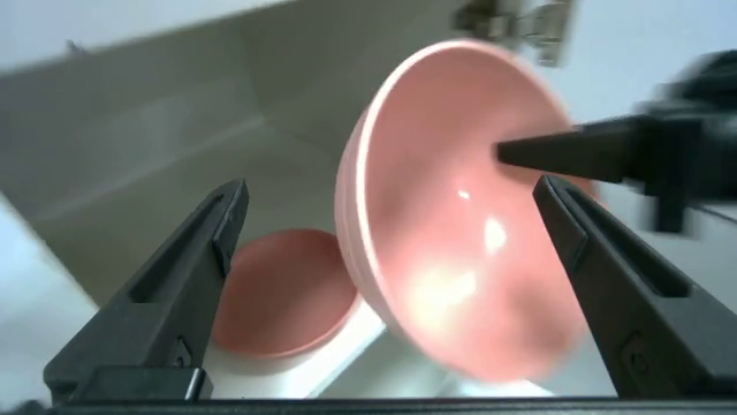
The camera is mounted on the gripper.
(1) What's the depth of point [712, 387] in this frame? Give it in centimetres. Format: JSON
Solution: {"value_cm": 6.6}
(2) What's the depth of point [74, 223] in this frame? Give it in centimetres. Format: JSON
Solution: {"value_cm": 53.5}
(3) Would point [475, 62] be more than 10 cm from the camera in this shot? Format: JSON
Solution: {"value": true}
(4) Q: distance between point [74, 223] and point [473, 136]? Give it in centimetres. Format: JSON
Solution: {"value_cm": 58.3}
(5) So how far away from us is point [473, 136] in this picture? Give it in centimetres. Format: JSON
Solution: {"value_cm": 20.8}
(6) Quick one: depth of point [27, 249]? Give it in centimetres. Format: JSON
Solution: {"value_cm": 12.5}
